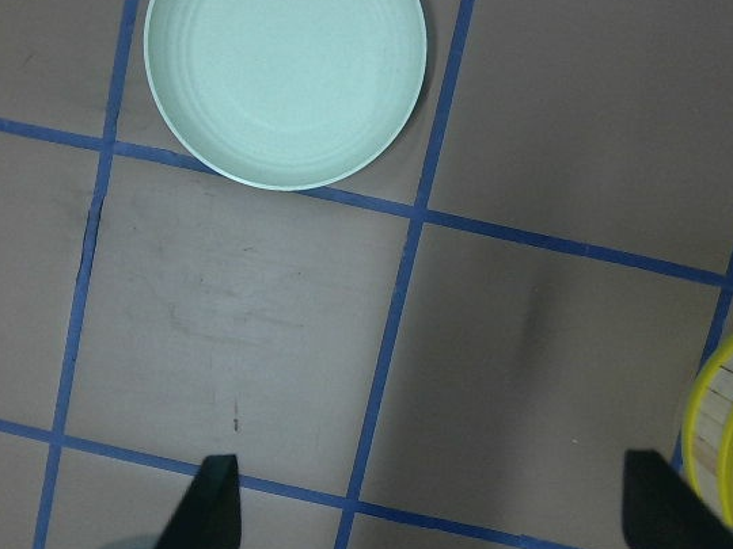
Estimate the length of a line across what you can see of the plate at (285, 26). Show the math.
True size ≈ 20.0 cm
Edge pixels: (145, 52), (425, 52)
Apparent size = 425 − 145 = 280 px
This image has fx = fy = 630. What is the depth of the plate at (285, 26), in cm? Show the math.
Depth = focal length × true size ÷ apparent size = 630 × 20.0 ÷ 280 = 45.0 cm
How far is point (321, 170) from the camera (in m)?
0.466
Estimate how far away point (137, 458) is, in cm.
50.5
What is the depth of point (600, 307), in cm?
48.2
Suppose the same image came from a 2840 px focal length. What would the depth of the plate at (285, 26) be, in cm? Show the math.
Depth = focal length × true size ÷ apparent size = 2840 × 20.0 ÷ 280 = 202.9 cm
